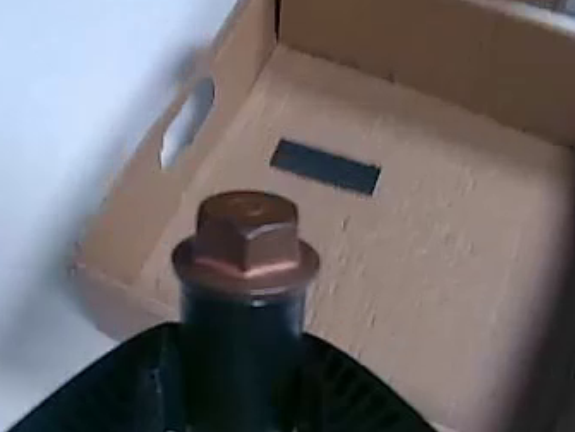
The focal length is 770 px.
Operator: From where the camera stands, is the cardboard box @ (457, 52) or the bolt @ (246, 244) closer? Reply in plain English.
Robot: I'd say the bolt.
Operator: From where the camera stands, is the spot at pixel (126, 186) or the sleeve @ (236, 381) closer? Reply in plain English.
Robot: I'd say the sleeve @ (236, 381).
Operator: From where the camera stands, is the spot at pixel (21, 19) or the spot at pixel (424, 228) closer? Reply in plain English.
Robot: I'd say the spot at pixel (424, 228).
